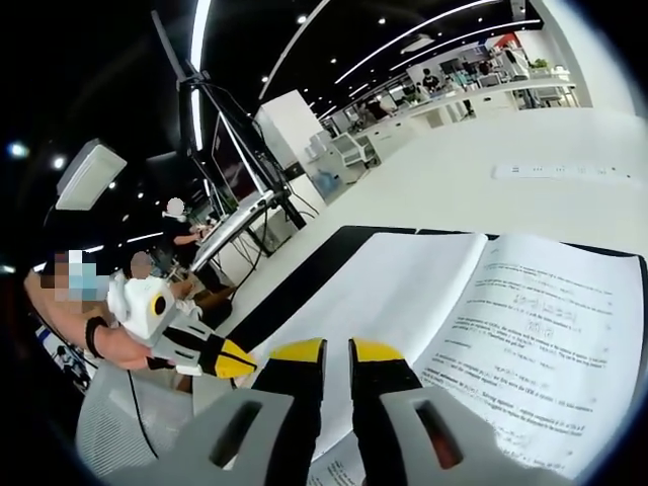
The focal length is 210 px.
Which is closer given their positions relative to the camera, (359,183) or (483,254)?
(483,254)

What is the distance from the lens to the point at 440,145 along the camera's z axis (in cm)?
53.5

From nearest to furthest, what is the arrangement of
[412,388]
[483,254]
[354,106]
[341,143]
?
[412,388], [483,254], [341,143], [354,106]

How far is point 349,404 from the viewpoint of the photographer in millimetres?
125

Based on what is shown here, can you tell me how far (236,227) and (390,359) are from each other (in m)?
0.446

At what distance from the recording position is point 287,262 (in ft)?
1.437

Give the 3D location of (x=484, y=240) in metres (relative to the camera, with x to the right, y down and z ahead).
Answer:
(0.146, -0.008, 0.170)

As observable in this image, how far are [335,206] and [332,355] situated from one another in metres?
0.455

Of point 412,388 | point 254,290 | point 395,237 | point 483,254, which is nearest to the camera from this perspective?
point 412,388

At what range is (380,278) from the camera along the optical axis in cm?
23.4

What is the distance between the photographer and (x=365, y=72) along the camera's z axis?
4175 millimetres

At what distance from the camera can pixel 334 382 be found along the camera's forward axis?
0.151 metres

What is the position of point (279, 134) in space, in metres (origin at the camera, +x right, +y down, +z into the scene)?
(-1.093, -2.329, 3.825)

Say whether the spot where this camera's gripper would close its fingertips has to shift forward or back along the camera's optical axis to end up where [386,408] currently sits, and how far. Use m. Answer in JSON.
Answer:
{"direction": "back", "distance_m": 0.071}

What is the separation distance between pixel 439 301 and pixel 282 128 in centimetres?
459.5

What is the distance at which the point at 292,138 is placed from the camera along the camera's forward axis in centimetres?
392.1

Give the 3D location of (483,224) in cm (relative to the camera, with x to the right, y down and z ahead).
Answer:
(17.4, -2.8, 20.3)

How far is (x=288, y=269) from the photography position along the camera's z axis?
406 millimetres

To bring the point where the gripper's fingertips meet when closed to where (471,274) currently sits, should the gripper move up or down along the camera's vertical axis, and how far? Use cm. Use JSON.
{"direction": "up", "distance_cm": 3.9}

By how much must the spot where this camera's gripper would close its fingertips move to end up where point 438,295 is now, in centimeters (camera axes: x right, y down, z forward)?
(8.5, -2.2, 3.6)

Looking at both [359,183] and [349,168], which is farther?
[349,168]

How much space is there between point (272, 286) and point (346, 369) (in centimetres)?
26.3

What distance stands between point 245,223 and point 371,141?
2721 millimetres

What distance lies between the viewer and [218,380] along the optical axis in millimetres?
235

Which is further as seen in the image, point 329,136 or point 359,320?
point 329,136

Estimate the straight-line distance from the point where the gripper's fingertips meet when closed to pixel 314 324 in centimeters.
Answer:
11.5

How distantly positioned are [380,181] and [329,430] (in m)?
0.541
